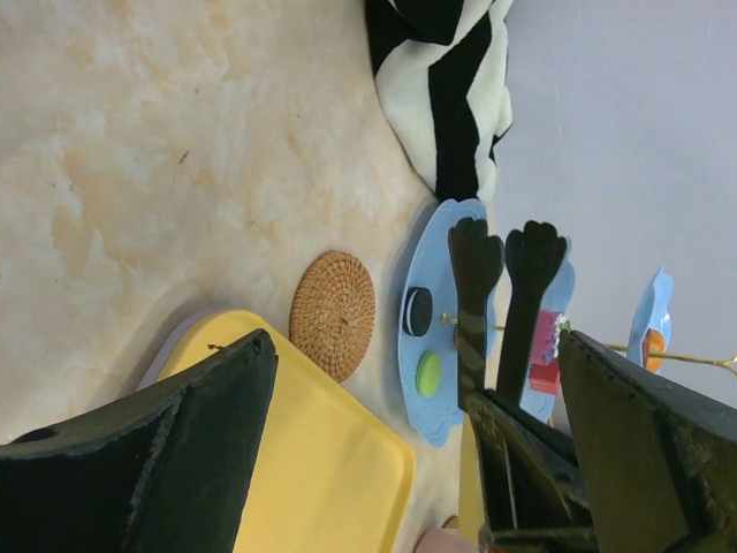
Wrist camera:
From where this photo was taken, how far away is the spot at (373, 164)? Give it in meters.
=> 0.397
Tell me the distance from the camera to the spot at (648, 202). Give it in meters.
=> 0.592
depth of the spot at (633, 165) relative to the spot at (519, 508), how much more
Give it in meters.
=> 0.309
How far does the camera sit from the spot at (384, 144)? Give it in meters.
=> 0.408
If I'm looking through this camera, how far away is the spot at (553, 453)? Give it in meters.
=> 0.253
